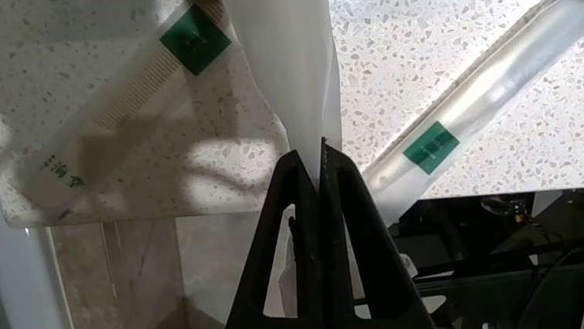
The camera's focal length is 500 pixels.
Operator: how far apart the spot at (535, 261) and the spot at (226, 159)
Measure in centimetres.
Robot: 26.8
Operator: how far apart the spot at (73, 263) and the spot at (102, 142)
Measure in centimetres.
Robot: 36.7
Operator: how far apart the spot at (498, 294) and the spot at (231, 139)
Measure in centimetres.
Robot: 25.4
Operator: At what distance from the camera does the spot at (498, 294) appear? Measure in centimetres.
Robot: 40.2
Operator: What's the z-distance of the spot at (102, 142) from the camera? Measure in centimetres.
Robot: 28.9
Operator: Quick one: depth of the spot at (226, 159)? Measure in centimetres.
Robot: 30.6
Operator: Say which is nearer to the lens: the spot at (535, 261) or the spot at (105, 250).
Robot: spot at (535, 261)
